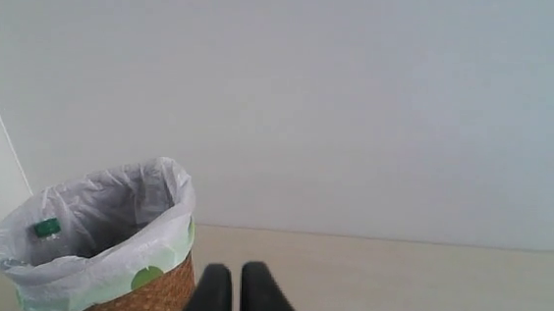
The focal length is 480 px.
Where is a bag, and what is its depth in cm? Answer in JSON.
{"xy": [125, 217], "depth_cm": 74.7}
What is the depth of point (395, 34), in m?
0.657
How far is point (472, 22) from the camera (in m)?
0.612
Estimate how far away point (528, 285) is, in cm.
68.8
